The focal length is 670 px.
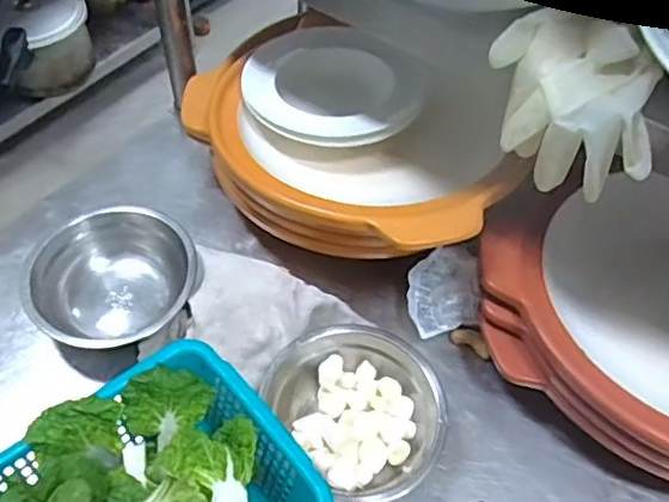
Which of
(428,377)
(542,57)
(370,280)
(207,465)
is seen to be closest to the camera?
(542,57)

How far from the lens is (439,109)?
2.566 feet

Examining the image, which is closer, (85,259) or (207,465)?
(207,465)

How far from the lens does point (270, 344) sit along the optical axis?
691 millimetres

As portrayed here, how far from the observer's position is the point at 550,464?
0.66m

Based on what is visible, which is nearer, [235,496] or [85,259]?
[235,496]

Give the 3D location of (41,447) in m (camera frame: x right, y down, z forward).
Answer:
(-0.241, 0.162, 0.548)

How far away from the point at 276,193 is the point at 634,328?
0.40m

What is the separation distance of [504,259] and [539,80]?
0.20m

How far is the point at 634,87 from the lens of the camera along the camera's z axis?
49.5cm

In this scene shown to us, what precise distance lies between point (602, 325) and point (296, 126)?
0.39 metres

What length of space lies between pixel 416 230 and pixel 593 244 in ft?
0.77

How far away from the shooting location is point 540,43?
0.52m

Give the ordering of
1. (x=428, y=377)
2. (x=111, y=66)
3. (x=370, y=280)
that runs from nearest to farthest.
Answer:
1. (x=428, y=377)
2. (x=370, y=280)
3. (x=111, y=66)

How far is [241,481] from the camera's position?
22.04 inches

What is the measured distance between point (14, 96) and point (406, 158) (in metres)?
1.51

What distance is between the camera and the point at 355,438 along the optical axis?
0.64 m

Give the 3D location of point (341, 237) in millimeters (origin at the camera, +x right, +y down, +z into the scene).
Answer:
(7, -16, 757)

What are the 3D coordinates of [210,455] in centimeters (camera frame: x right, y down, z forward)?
(-10.6, 17.6, 57.3)

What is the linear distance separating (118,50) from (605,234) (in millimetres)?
1860

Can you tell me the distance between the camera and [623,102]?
49.3cm

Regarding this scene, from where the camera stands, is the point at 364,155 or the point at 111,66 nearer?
the point at 364,155

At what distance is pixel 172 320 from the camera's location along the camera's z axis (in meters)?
0.69
